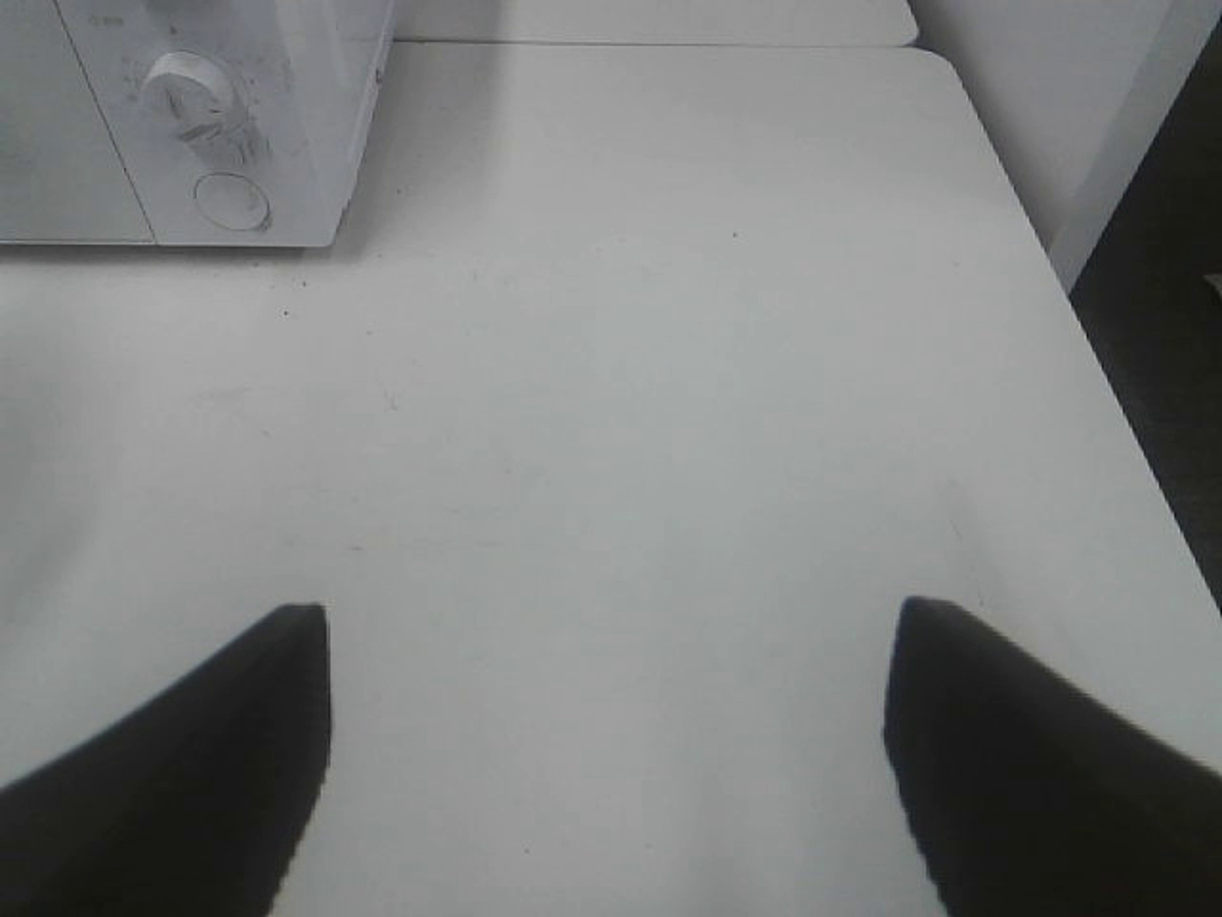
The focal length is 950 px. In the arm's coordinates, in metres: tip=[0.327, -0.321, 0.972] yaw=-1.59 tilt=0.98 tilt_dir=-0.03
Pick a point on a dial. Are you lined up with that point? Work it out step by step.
Dial: pixel (182, 86)
Going straight down, the gripper lands: below the picture
Gap right in the picture: about -0.178 m
Gap up in the picture: about 0.322 m
Picture right, in the arm's axes = (cos(yaw), sin(yaw)) = (cos(-1.59), sin(-1.59)) = (-0.019, -1.000)
Picture up, in the arm's axes = (-sin(yaw), cos(yaw)) = (1.000, -0.019)
Move = gap right * picture right + gap up * picture up = -0.178 * (-0.019, -1.000) + 0.322 * (1.000, -0.019) = (0.325, 0.172) m
New position = tip + move = (0.327, -0.321) + (0.325, 0.172) = (0.652, -0.149) m
Distance to move = sqrt(0.325^2 + 0.172^2) = 0.368 m
Lined up (within 0.02 m)? 0.368 >= 0.02, so no
